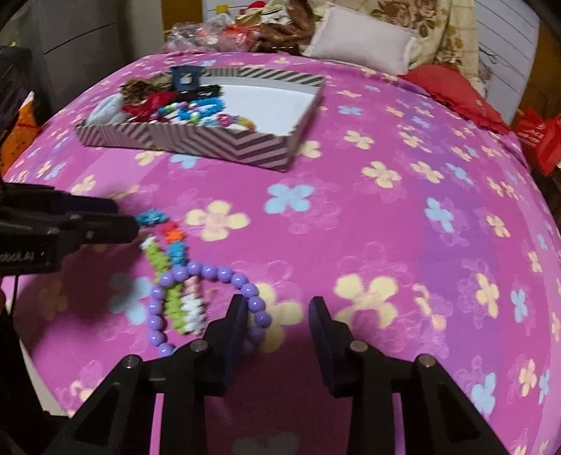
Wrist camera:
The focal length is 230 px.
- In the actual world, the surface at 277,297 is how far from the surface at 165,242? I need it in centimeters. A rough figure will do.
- 9 cm
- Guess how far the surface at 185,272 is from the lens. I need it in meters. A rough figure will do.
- 0.12 m
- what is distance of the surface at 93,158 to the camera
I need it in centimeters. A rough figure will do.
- 22 cm
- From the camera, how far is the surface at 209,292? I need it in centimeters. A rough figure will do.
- 13 cm
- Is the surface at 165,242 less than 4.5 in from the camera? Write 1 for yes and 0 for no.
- 0
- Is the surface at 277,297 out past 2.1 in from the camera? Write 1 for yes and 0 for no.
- 1
